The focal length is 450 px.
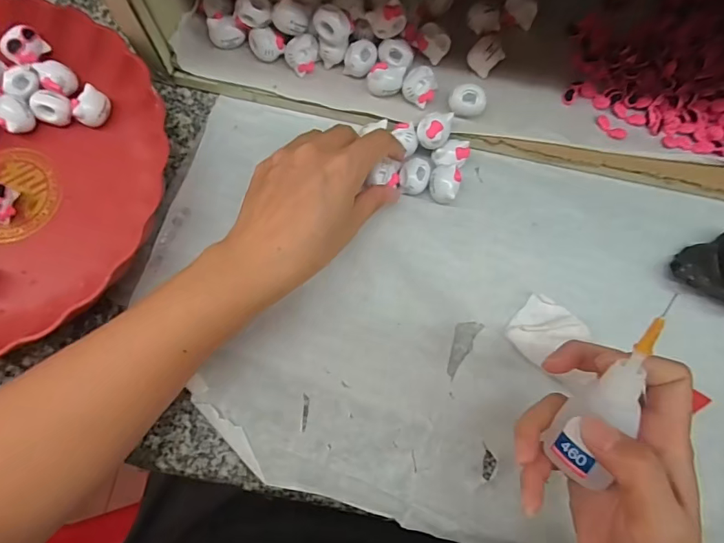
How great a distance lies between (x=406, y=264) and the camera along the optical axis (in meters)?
0.312

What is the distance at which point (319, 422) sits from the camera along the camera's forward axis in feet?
0.938

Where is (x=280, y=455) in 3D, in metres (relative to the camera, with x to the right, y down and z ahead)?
(-0.050, 0.114, 0.281)

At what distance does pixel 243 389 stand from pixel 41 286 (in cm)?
15.4

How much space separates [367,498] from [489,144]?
24.9cm

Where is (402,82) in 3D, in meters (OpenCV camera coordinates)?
(0.028, -0.132, 0.318)

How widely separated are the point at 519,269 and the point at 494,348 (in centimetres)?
5.8

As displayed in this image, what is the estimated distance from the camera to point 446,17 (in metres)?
0.342

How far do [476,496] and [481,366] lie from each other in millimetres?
78

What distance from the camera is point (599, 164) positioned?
0.321 m

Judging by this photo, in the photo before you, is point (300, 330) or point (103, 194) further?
point (103, 194)

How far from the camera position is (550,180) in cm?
33.1

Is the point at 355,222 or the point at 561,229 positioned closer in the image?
the point at 355,222

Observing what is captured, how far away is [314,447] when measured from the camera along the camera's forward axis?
28.2cm

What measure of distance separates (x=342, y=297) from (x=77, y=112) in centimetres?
22.5

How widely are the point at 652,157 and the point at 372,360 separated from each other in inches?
9.57

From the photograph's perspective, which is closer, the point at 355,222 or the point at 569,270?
the point at 355,222

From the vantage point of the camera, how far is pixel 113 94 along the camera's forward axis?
331mm

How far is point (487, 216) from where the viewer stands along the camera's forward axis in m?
0.321

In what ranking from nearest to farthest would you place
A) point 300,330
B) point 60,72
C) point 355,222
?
point 355,222 → point 300,330 → point 60,72

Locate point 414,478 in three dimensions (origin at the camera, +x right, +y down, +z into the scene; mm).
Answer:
(32, 127, 280)

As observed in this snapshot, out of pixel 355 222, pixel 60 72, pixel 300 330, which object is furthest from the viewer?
pixel 60 72

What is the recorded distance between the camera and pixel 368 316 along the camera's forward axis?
30.0 centimetres
